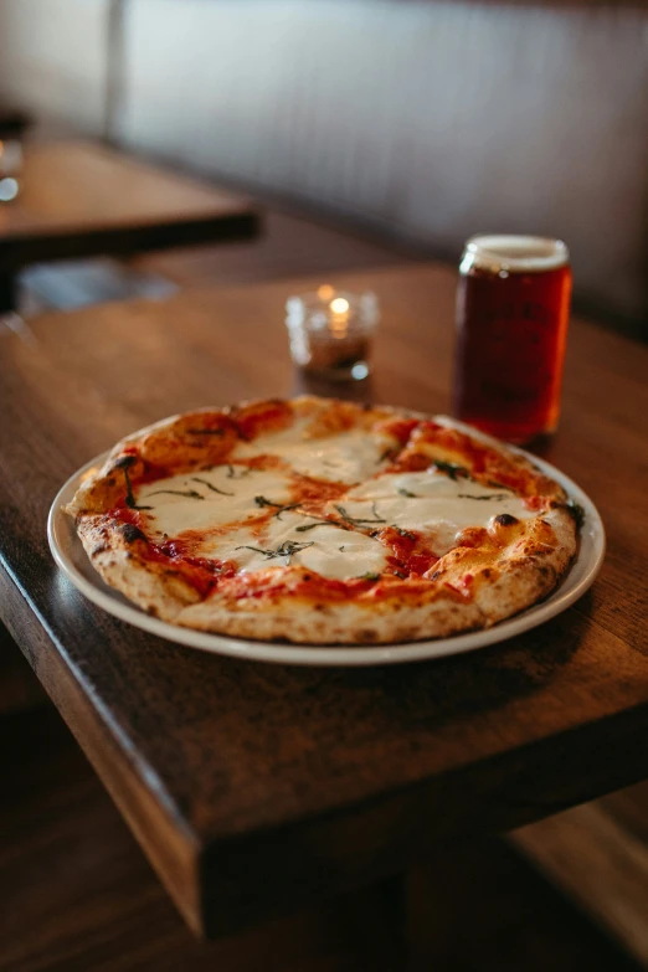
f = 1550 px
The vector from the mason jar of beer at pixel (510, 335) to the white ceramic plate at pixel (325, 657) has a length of 387 mm.
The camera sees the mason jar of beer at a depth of 1070 mm.
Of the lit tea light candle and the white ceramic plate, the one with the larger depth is the lit tea light candle.
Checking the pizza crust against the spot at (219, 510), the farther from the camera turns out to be the spot at (219, 510).
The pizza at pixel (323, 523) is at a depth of 878 mm.
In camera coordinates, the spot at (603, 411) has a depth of 1169 mm.
